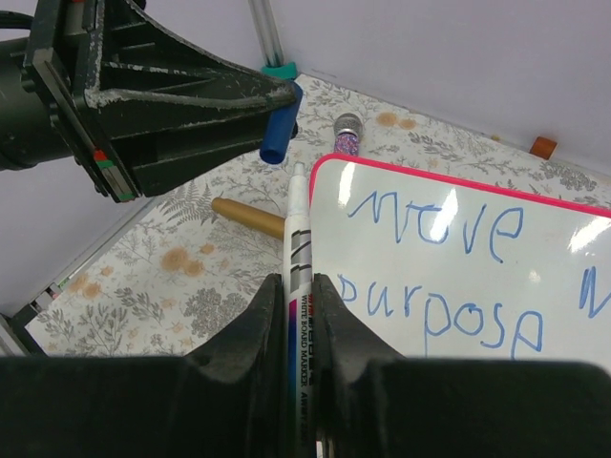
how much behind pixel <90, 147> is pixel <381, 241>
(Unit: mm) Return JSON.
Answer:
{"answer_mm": 228}
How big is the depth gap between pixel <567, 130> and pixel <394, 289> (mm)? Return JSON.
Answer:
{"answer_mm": 217}
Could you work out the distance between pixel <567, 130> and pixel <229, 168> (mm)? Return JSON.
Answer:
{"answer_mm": 553}
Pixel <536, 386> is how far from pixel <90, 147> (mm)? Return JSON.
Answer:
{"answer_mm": 188}
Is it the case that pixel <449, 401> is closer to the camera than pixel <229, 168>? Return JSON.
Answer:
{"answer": true}
